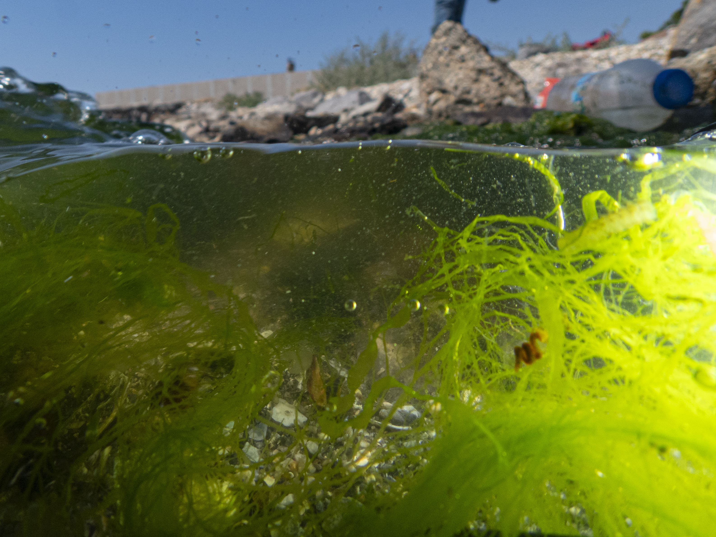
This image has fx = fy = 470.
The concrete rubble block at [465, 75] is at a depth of 144.5 cm.
